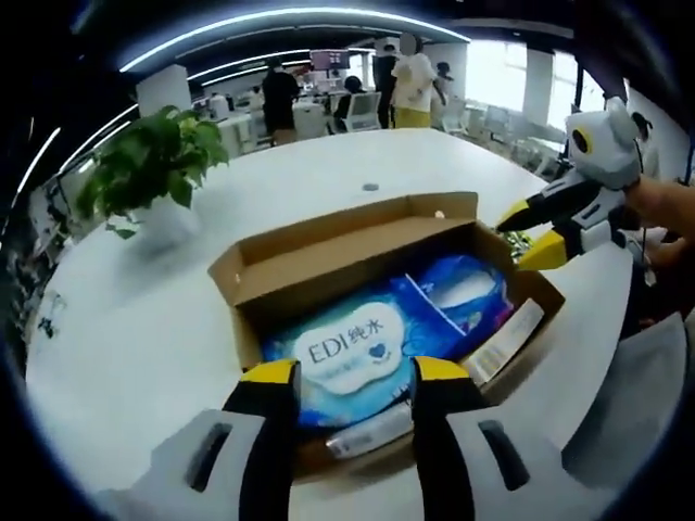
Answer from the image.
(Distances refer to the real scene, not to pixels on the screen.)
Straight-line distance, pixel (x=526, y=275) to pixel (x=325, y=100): 3.549 meters.
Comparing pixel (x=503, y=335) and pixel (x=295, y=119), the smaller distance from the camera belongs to pixel (x=503, y=335).
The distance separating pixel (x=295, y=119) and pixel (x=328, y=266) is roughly 2.929 meters.
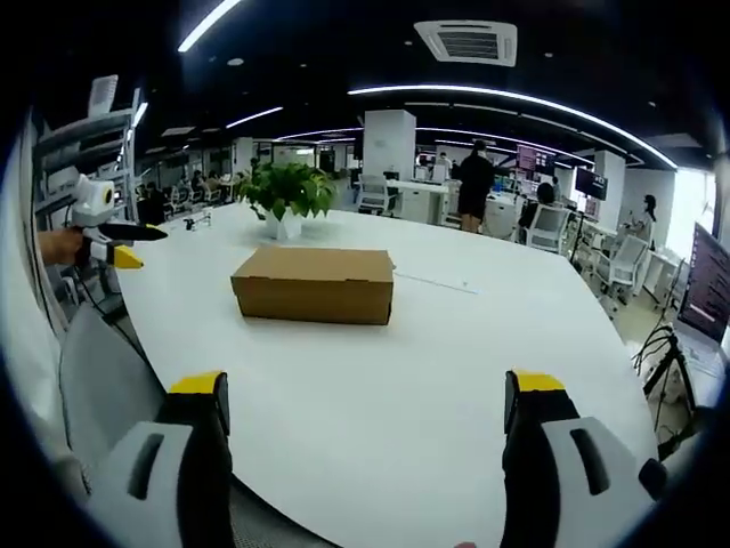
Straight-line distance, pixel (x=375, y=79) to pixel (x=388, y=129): 1.827 meters.
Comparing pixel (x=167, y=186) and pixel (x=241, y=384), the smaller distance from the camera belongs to pixel (x=241, y=384).
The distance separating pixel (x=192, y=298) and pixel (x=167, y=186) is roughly 6.661 meters.
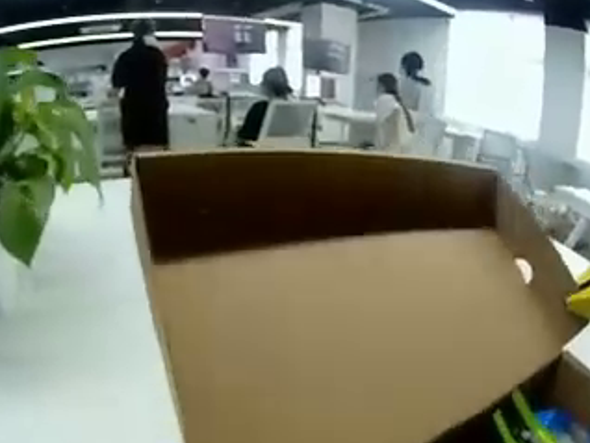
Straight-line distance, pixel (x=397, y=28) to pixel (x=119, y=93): 5.209 meters.
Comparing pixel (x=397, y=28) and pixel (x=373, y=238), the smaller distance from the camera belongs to pixel (x=373, y=238).
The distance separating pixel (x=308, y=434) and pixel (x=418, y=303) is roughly 0.113 meters.
